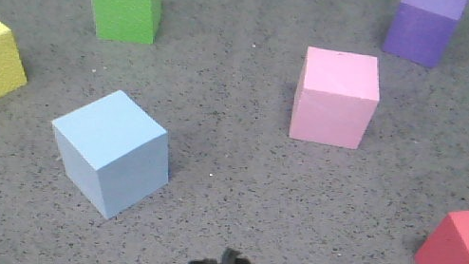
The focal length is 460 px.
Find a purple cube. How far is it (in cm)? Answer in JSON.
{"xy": [431, 8], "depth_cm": 47.3}
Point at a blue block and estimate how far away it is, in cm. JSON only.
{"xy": [113, 146], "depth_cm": 32.6}
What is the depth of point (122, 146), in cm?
32.7
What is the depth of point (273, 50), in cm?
51.1
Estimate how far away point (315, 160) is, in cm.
41.3
